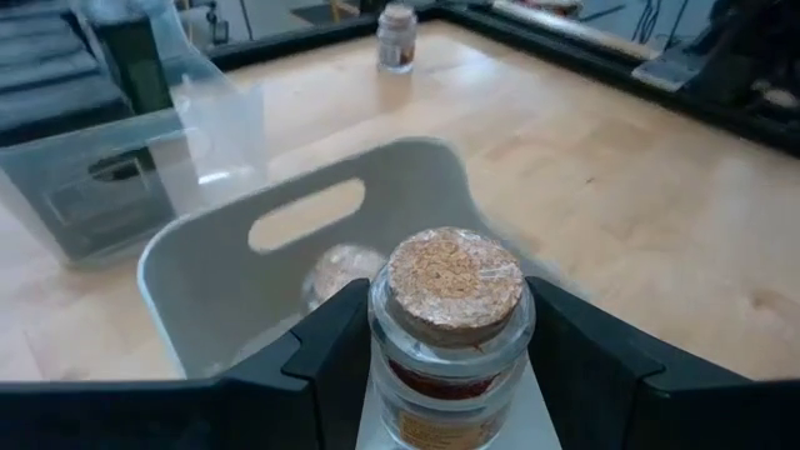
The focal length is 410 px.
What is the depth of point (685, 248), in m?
0.275
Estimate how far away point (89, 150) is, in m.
0.179
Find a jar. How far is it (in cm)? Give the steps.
Location: (451, 299)
Edges: (373, 338), (530, 338)
Size in the image = 530 - 373 = 157 px
Real size ≈ 3.4 cm
Distance = focal length × real size / size in the image = 410 × 3.4 / 157 = 8.9 cm
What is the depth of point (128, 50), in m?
0.267
